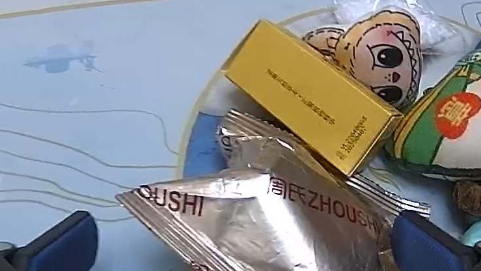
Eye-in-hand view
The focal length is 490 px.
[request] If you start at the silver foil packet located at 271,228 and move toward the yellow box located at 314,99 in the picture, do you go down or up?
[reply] Up
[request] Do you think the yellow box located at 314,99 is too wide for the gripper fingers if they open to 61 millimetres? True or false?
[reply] False
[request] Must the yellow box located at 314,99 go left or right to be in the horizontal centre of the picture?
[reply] Left
